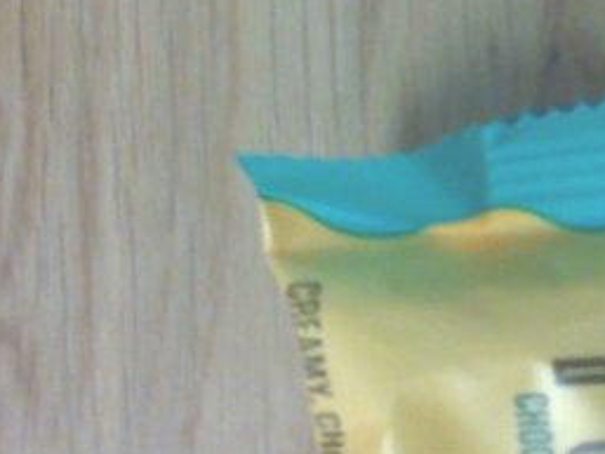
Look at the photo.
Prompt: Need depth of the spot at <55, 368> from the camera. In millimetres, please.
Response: Roughly 156 millimetres.

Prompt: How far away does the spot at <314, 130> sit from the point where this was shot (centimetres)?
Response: Close to 15.0 centimetres.

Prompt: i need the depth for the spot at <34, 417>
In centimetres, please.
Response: The depth is 15.7 centimetres.

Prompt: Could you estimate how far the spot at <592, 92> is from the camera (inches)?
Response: It's roughly 5.7 inches from the lens.

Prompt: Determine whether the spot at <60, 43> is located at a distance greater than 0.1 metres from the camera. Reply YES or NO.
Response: YES

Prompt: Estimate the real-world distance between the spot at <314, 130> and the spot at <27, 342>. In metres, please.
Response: Around 0.038 metres.

